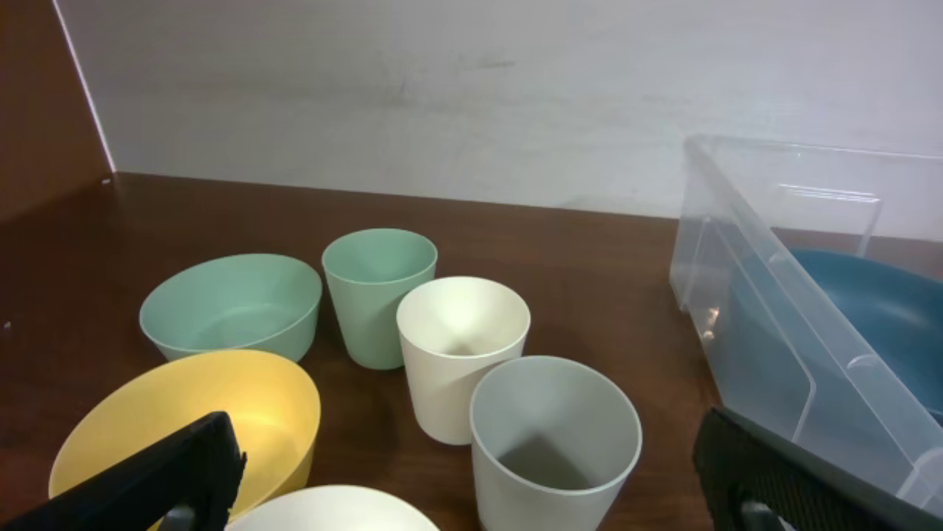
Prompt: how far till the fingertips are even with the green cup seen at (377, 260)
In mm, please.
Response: 265 mm

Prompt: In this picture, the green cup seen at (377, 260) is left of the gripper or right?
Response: left

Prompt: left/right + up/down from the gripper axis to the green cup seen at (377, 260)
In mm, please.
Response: left by 74 mm, down by 87 mm

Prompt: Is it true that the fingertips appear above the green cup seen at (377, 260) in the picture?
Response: no

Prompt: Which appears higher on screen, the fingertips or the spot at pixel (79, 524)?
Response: the fingertips

